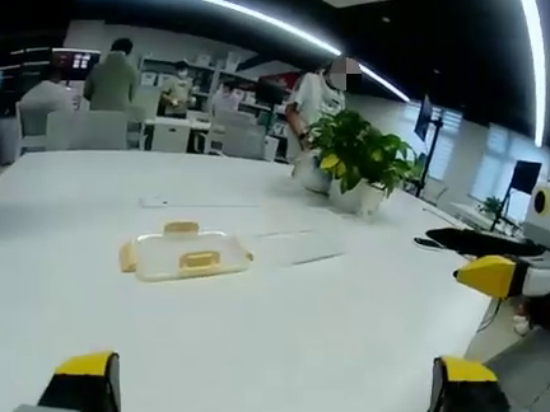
Which is the closer of the two, the spot at (x=289, y=211) or the spot at (x=213, y=27)?
a. the spot at (x=213, y=27)
b. the spot at (x=289, y=211)
b. the spot at (x=289, y=211)
From where the camera stands, is the spot at (x=457, y=347) or the spot at (x=394, y=153) closer?
a. the spot at (x=394, y=153)
b. the spot at (x=457, y=347)
b. the spot at (x=457, y=347)
Tell me the distance from the viewpoint to the spot at (x=237, y=260).
a. 26.9 inches
b. 16.3 inches
b. 16.3 inches
